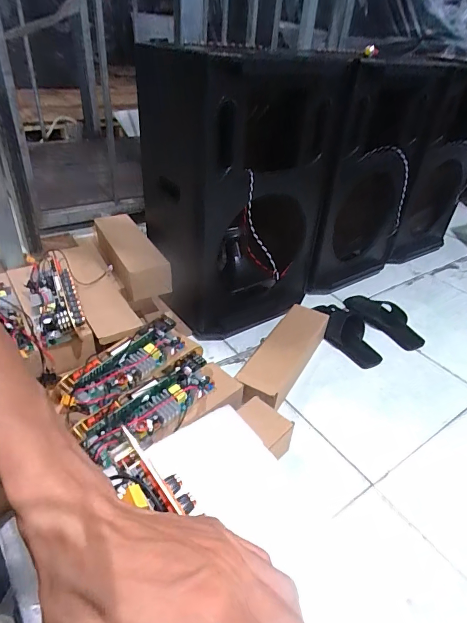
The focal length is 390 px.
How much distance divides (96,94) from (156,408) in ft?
7.185

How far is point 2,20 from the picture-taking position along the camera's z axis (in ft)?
3.308

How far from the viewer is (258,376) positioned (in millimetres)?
775

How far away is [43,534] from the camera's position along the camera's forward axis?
0.183 meters

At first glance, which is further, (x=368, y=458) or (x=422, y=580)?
(x=368, y=458)

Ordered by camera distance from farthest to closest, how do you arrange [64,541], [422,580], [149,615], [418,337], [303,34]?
1. [303,34]
2. [418,337]
3. [422,580]
4. [64,541]
5. [149,615]

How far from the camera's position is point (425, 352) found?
0.981m

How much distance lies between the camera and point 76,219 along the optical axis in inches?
49.44

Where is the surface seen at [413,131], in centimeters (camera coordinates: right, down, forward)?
(49.9, -49.9, 108.4)

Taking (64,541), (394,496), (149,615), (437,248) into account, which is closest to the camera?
(149,615)

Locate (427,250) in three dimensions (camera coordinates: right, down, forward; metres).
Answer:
(0.705, -0.221, 1.425)

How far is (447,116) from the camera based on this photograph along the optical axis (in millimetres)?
1126

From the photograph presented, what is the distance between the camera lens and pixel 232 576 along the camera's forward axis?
0.180 meters

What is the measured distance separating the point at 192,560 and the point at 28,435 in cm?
11.0

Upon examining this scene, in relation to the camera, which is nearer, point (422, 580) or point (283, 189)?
point (422, 580)

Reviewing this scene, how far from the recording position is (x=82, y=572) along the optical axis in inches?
6.73

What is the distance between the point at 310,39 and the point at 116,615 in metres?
1.954

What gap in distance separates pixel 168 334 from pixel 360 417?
424 millimetres

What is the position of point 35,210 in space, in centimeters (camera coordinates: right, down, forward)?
(-61.1, -31.2, 120.6)

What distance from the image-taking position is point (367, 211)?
124.9cm

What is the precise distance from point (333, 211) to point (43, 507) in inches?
38.85

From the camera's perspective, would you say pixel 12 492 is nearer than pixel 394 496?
Yes

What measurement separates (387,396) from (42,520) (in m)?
0.798
